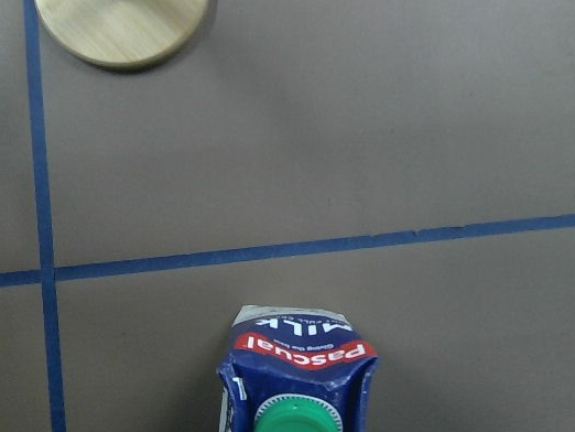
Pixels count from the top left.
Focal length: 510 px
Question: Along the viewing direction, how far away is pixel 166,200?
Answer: That's 378 mm.

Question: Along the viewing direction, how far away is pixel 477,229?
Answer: That's 382 mm.

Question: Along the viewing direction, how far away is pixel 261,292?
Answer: That's 375 mm.

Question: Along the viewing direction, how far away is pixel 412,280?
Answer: That's 378 mm.

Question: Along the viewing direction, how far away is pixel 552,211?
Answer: That's 385 mm.

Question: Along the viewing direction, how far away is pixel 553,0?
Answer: That's 397 mm.

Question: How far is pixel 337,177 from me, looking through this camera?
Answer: I'd estimate 383 mm.

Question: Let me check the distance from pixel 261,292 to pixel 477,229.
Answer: Approximately 169 mm.

